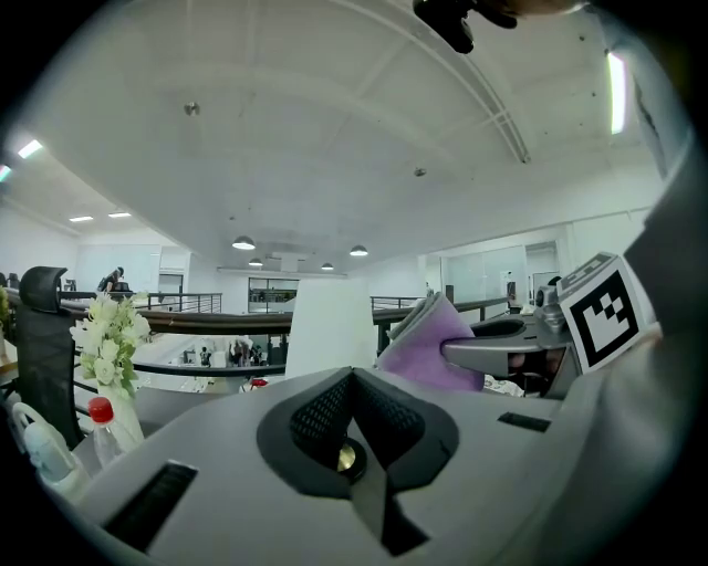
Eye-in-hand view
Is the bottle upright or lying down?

upright

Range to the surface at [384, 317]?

Approximately 2.8 feet.

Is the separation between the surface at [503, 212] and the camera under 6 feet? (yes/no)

No.

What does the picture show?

A fisheye view from a grey gripper in a bright, white-ceilinged indoor space, with a purple cloth, white flowers, a bottle and a black chair near a railing.

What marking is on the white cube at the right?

a black and white square marker pattern

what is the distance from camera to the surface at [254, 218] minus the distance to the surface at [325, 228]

Approximately -3.3 feet.

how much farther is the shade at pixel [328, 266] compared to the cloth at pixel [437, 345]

Approximately 21.6 feet.

